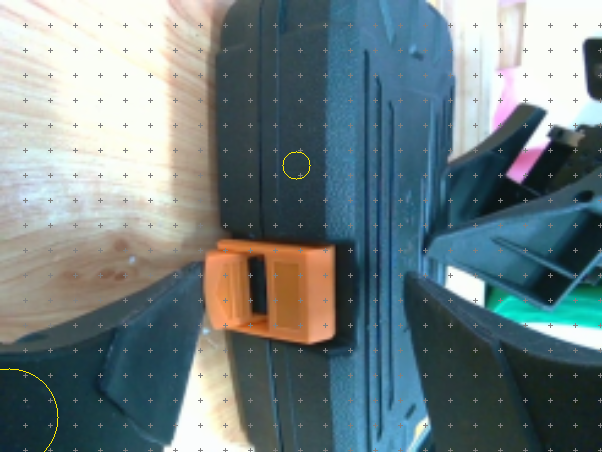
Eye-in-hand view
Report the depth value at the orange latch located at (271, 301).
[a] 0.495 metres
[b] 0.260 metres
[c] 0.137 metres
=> c
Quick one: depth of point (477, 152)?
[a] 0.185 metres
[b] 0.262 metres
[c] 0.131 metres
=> b
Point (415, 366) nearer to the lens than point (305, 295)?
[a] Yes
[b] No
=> b
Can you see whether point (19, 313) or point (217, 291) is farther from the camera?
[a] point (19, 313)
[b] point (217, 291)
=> b
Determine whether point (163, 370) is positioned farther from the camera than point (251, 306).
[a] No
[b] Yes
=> a
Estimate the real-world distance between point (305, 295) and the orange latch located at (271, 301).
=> 0.015 metres.
